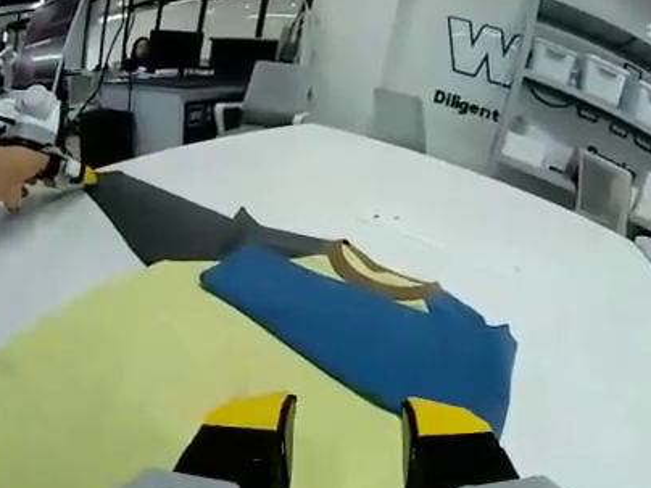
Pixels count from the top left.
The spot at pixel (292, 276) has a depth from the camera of 33.0 cm.
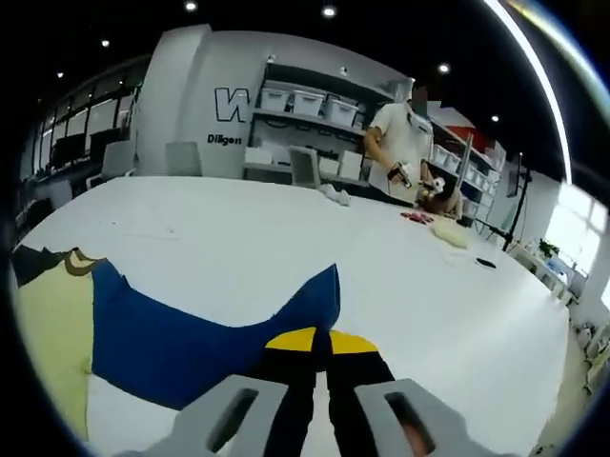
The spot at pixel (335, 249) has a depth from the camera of 43.9 cm.
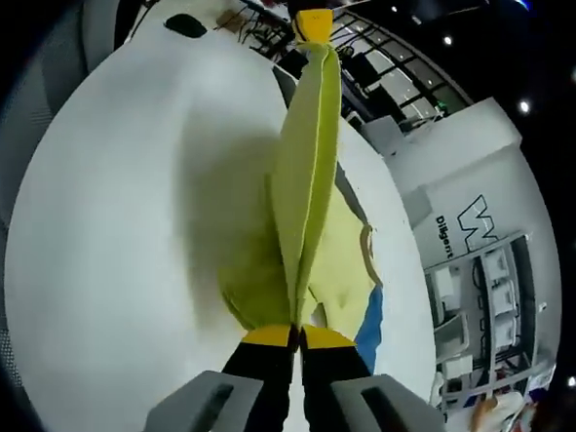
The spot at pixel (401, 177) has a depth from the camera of 214.5 cm.
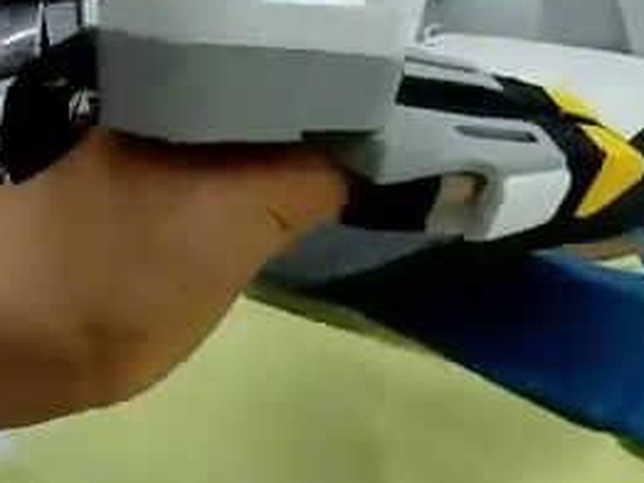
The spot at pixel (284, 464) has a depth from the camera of 21.6 cm.
